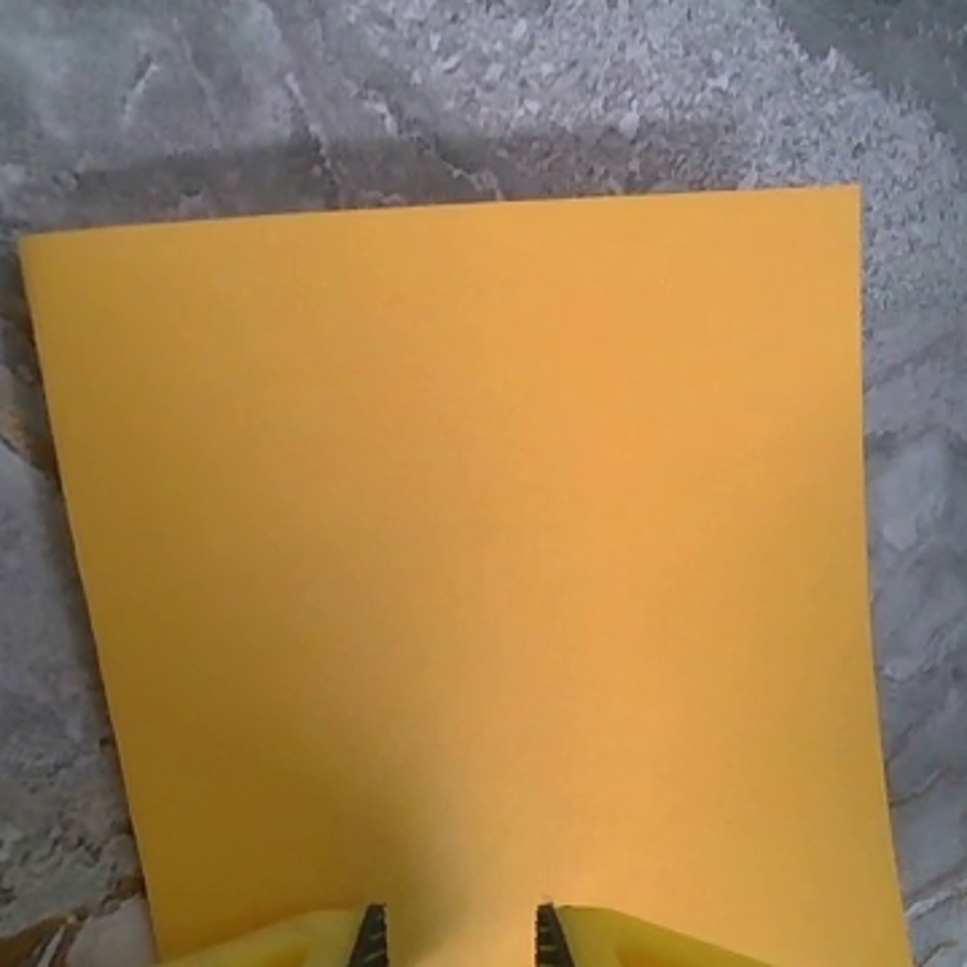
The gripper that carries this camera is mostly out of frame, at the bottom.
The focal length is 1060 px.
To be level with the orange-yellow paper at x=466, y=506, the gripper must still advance 2.5 centimetres.
